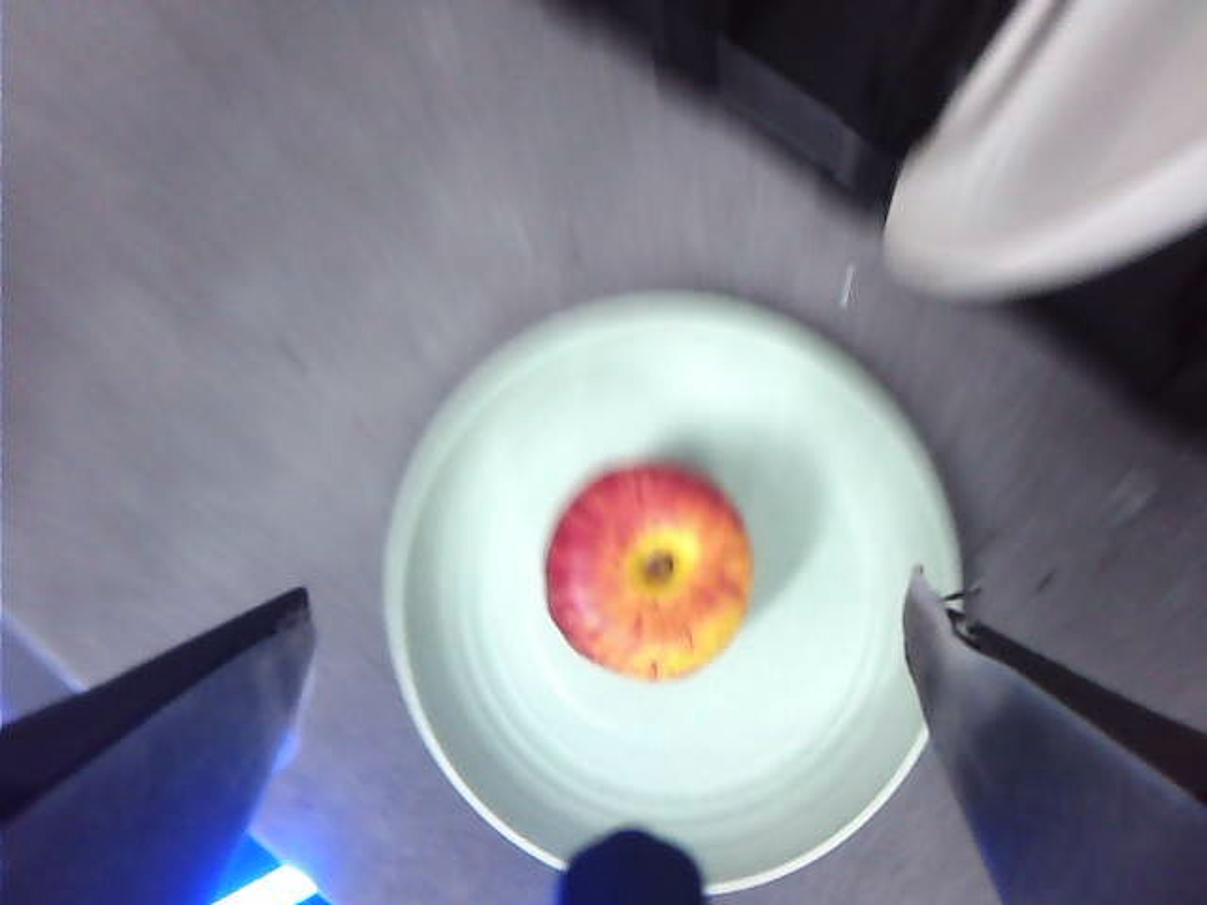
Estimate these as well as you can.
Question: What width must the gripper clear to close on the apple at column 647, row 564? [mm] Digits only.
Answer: 63

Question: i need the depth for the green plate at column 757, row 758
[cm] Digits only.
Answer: 30.6

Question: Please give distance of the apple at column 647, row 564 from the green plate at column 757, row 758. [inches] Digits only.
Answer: 3.9

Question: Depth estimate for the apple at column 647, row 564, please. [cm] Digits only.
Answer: 25.8

